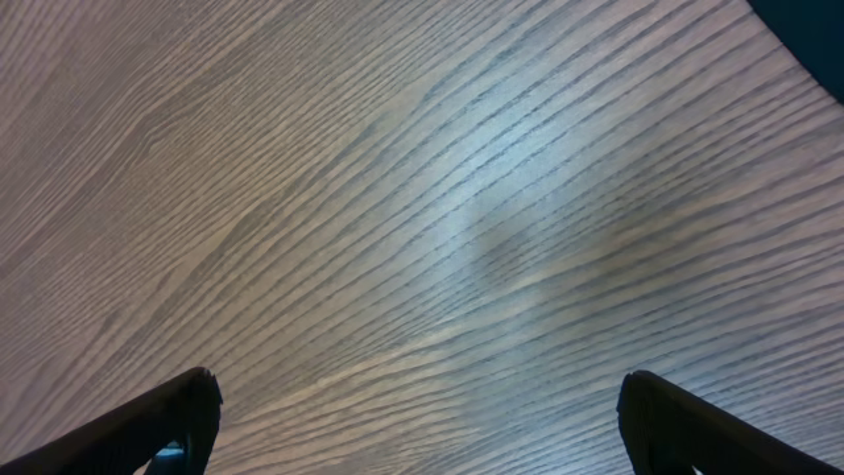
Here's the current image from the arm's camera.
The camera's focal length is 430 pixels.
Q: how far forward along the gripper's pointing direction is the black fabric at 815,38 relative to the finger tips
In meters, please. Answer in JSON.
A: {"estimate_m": 0.128}
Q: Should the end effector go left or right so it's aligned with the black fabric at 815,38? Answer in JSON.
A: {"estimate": "right"}
